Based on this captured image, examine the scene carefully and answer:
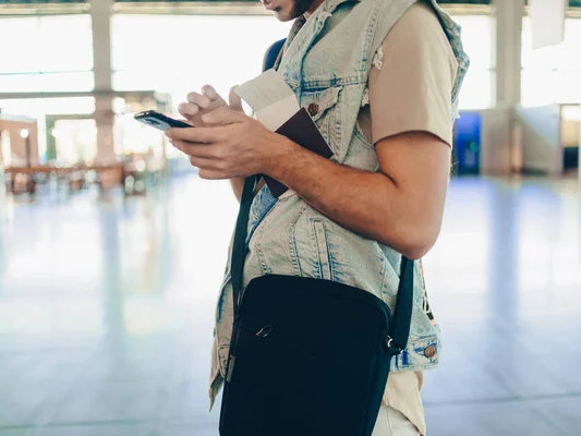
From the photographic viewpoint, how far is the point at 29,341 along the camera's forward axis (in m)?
4.36

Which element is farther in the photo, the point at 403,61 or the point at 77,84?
the point at 77,84

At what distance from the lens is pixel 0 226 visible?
11.4 metres

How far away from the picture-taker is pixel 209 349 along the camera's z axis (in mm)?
4112

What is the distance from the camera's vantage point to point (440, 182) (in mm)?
1021

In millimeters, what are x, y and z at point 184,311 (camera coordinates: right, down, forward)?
(-856, 755, 5066)

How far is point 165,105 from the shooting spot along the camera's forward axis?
23.3 m

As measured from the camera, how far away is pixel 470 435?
2.83 metres

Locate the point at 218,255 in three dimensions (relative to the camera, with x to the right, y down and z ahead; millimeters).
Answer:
(-881, 461, 7664)

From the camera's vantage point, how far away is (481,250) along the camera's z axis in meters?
7.59

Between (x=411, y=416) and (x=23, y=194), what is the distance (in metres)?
21.8

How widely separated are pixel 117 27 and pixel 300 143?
1176 inches

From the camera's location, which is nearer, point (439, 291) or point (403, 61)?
point (403, 61)

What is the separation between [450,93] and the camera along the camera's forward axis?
42.0 inches

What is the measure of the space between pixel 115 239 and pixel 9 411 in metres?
6.23

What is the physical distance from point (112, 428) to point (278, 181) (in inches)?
89.6

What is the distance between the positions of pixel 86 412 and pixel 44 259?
4934mm

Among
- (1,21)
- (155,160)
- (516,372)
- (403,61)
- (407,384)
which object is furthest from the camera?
(1,21)

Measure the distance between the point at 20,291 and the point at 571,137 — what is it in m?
27.9

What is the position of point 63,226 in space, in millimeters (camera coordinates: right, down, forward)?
(-4071, 147, 11245)

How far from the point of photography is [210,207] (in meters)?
14.4

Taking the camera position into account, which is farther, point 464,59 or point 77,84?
point 77,84

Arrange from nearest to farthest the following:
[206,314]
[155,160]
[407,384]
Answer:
[407,384]
[206,314]
[155,160]
